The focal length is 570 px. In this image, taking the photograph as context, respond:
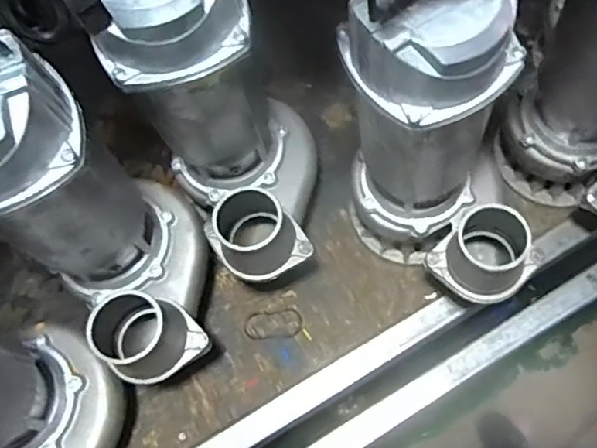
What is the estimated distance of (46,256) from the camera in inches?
21.35

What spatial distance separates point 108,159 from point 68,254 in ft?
0.326

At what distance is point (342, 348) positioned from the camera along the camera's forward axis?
2.264 ft

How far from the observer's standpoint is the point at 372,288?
0.718m

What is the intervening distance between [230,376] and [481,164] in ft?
1.289

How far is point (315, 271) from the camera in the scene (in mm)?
734

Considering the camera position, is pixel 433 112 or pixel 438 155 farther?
pixel 438 155

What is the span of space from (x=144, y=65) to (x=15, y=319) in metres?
0.434

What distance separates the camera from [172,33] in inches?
17.40

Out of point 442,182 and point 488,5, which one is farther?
point 442,182

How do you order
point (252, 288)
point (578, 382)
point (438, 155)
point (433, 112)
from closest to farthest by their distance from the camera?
1. point (433, 112)
2. point (438, 155)
3. point (252, 288)
4. point (578, 382)

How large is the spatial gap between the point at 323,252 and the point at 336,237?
1.05 inches

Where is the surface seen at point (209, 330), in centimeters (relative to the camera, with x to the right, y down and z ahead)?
(-10.8, 13.1, 71.9)

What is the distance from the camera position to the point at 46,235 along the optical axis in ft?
1.716

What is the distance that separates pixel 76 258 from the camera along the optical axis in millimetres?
561

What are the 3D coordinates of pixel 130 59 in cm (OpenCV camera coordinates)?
(-13.2, -13.0, 46.9)

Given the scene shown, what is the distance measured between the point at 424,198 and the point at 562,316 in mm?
241

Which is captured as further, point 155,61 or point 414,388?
point 414,388

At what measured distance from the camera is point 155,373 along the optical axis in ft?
1.956

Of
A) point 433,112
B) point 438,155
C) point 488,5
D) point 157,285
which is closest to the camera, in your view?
point 488,5

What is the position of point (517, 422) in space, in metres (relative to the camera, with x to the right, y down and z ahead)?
(0.540, 0.489, 1.357)

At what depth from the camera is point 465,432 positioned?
133.1 cm

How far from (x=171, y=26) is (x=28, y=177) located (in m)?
0.152
